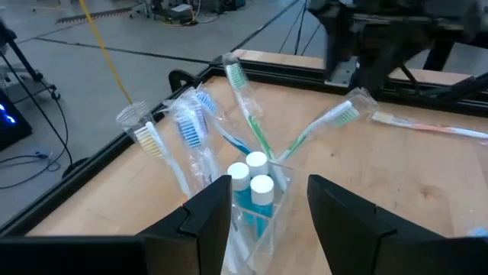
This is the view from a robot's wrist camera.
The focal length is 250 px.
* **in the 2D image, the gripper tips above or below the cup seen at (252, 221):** above
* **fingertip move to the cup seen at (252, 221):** left: 0.2in / down: 4.1in / forward: 4.1in
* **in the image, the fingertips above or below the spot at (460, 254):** above
